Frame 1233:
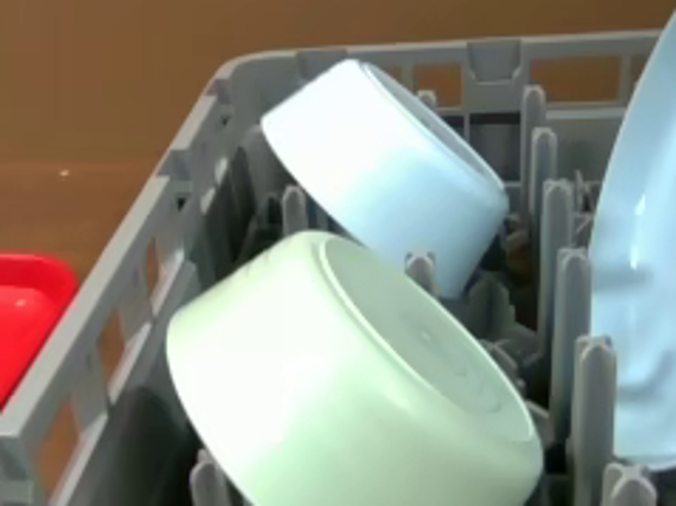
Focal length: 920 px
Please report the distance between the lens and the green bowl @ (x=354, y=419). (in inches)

9.0

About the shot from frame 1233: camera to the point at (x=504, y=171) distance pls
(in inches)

21.0

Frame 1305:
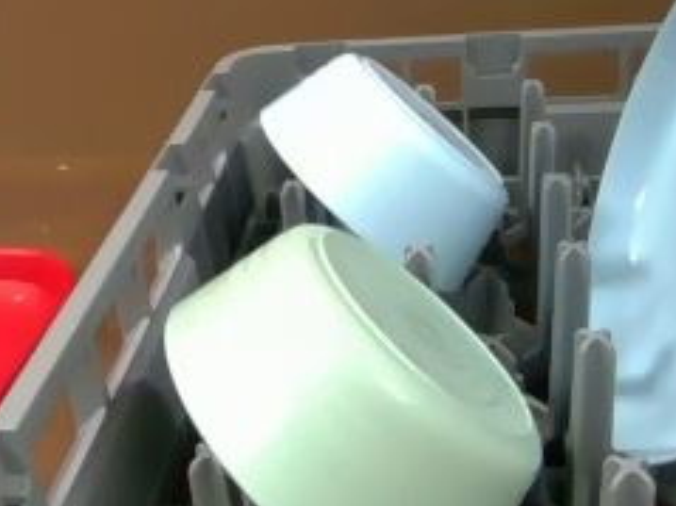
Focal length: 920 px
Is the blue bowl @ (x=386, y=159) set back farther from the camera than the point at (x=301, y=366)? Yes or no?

Yes.

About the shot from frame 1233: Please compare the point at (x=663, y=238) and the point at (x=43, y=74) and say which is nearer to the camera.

point at (x=663, y=238)

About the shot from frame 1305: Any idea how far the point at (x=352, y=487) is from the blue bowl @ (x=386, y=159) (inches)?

6.5

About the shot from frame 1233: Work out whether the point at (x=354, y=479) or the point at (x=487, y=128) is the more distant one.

point at (x=487, y=128)

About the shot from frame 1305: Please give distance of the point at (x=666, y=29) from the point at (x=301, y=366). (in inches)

8.9

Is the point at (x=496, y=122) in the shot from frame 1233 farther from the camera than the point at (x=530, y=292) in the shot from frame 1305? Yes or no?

Yes.

